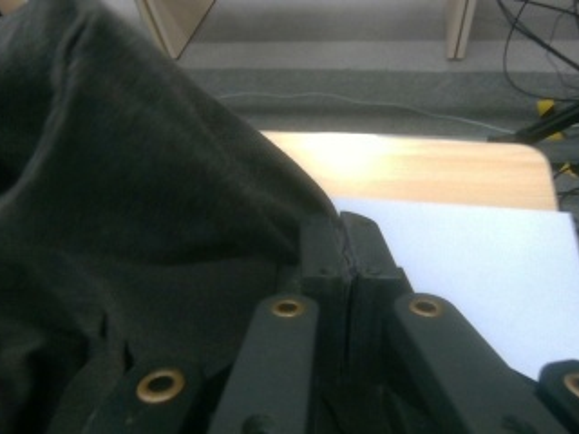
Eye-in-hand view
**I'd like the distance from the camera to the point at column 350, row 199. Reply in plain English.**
From the lens, the point at column 350, row 199 is about 351mm away.

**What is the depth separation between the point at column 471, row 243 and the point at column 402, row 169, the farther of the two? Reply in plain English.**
Relative to the camera, the point at column 402, row 169 is deeper than the point at column 471, row 243 by 80mm.

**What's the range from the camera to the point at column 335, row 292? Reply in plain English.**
The estimated depth of the point at column 335, row 292 from the camera is 80mm.

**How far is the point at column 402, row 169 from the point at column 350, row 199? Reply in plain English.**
Straight-line distance, the point at column 402, row 169 to the point at column 350, row 199: 75mm.

